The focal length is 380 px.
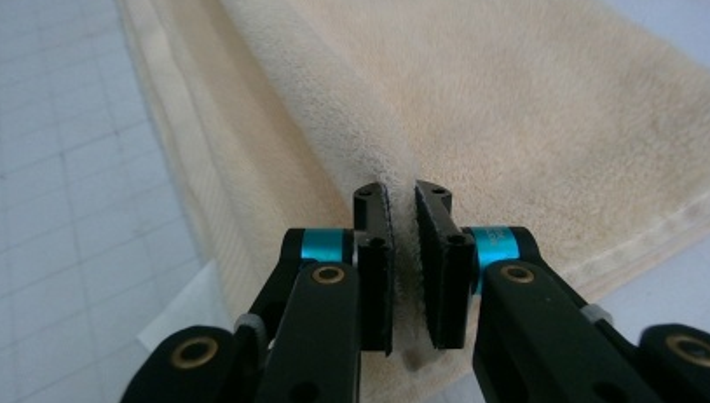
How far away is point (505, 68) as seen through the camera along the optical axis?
7.23 inches

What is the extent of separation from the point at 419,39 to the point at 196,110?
0.384ft

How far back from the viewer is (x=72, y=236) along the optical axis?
14.6cm

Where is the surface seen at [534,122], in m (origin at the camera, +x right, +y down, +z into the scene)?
(0.080, -0.035, 0.167)

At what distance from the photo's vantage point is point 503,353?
0.066m

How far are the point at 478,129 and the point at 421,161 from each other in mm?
32

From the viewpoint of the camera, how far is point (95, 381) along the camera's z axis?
120 millimetres

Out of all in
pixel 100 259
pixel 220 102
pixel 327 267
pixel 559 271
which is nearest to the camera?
pixel 327 267

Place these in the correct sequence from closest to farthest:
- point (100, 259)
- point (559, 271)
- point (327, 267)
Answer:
point (327, 267) < point (559, 271) < point (100, 259)

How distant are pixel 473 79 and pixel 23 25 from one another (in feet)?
0.815

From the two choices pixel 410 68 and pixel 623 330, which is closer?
pixel 623 330

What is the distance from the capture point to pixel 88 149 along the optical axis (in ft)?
0.548

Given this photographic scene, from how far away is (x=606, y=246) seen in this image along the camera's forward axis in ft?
0.395

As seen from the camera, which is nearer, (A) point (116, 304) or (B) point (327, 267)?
(B) point (327, 267)

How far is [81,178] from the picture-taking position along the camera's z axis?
0.522ft

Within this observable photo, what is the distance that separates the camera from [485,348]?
0.072 meters

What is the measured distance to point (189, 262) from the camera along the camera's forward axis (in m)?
0.139

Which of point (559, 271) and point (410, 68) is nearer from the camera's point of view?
point (559, 271)

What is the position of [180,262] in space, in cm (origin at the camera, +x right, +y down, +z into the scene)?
(-6.4, 2.2, 13.9)

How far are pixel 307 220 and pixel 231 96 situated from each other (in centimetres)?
8.2

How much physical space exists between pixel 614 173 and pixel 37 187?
23.3cm

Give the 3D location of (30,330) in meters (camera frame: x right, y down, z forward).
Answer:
(-0.109, 0.044, 0.128)

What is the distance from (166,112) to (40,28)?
110mm
